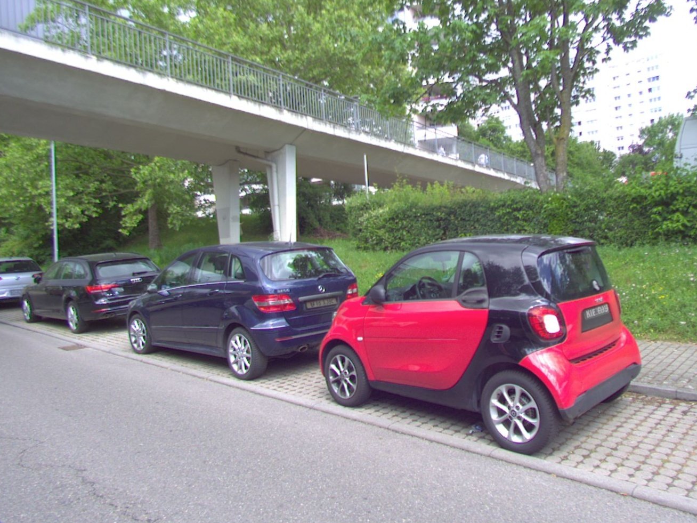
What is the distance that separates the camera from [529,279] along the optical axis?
12.2ft

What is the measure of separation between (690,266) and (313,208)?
3091 centimetres

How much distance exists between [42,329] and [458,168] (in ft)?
65.5

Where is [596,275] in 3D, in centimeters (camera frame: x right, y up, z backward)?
(189, -10, -391)

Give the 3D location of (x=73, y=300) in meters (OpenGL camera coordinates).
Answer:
(-5.17, -0.72, -10.60)

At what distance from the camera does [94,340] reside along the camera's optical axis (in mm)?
9823

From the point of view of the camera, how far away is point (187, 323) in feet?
23.9

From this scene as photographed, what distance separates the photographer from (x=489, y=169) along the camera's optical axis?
2892 cm

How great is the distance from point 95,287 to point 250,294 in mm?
5375

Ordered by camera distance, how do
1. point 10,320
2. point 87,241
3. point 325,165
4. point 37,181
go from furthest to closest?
1. point 87,241
2. point 37,181
3. point 325,165
4. point 10,320

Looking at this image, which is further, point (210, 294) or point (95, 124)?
point (95, 124)

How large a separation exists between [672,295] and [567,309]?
4.30 m

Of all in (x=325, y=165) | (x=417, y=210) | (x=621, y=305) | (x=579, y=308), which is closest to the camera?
(x=579, y=308)

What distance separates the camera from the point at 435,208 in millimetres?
11896

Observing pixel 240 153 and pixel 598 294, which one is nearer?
pixel 598 294

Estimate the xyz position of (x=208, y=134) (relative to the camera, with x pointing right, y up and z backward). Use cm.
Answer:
(-416, 368, -1623)

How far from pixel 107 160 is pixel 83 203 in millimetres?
5179

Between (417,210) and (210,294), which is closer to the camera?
(210,294)

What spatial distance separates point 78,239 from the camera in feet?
116

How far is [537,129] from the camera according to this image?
1075 centimetres

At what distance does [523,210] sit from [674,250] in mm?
2959

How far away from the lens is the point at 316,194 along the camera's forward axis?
36.1m

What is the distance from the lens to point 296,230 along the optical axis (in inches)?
737
